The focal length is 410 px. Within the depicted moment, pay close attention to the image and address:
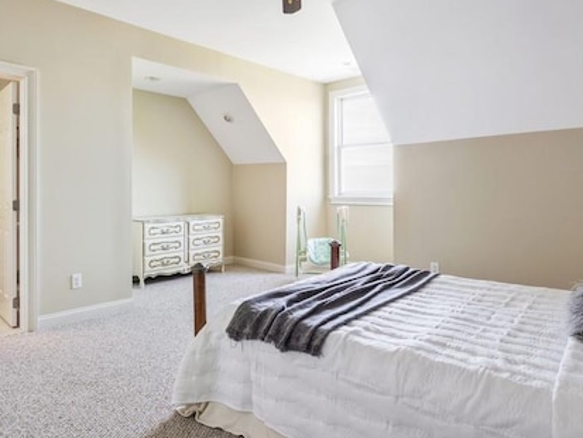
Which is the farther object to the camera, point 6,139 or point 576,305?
point 6,139

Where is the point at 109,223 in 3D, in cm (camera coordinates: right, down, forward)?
(-166, 5, 357)

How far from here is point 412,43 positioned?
11.6 feet

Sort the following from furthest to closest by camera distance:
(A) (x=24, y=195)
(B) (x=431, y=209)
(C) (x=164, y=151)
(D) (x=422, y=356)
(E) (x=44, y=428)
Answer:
(C) (x=164, y=151) > (B) (x=431, y=209) > (A) (x=24, y=195) > (E) (x=44, y=428) > (D) (x=422, y=356)

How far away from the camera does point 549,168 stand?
12.1 feet

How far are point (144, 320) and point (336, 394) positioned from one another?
7.88ft

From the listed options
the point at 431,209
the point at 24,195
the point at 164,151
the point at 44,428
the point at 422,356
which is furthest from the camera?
the point at 164,151

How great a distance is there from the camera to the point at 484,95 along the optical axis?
3679mm

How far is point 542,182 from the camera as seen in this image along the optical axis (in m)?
3.74

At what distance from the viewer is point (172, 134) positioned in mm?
5442

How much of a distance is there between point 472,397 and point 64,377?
2218mm

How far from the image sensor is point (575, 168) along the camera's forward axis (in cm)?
359

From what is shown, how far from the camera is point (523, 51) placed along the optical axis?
129 inches

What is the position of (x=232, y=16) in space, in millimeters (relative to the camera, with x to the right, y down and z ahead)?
(-537, -1810, 3559)

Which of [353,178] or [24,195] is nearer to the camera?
[24,195]

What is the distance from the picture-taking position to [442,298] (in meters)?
2.33

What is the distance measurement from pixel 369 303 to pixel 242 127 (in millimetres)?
3841

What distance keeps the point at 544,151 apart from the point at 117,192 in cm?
365

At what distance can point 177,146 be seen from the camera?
18.0 feet

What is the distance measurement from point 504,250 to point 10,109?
4.37 metres

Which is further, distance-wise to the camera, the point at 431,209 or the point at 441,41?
the point at 431,209

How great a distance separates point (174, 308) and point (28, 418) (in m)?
1.95

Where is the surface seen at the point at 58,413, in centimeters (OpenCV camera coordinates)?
(-120, 100, 204)
